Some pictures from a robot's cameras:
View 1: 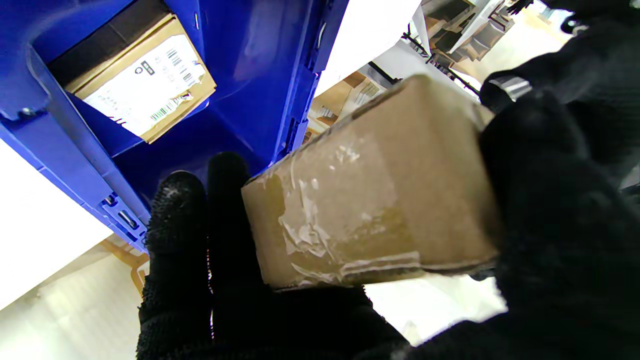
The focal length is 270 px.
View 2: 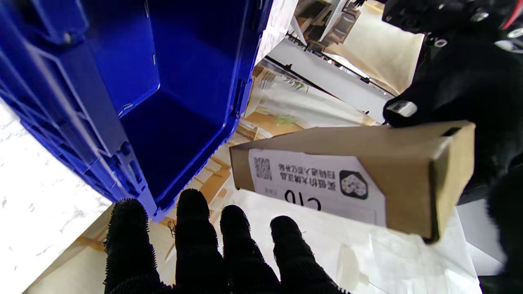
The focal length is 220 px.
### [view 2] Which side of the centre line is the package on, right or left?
Right.

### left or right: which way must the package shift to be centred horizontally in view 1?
Right.

